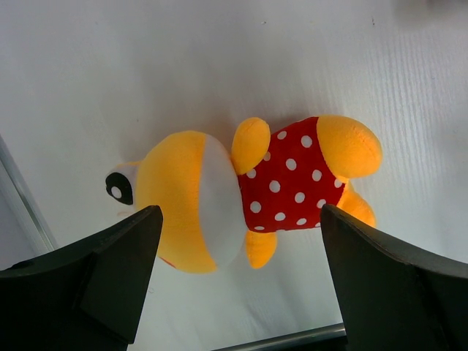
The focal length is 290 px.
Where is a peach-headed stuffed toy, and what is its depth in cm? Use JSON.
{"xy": [227, 202], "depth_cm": 18.9}
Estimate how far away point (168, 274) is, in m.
0.296
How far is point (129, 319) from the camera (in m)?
0.109
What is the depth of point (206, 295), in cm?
29.9
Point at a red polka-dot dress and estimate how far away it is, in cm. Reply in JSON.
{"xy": [285, 191], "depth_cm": 19.7}
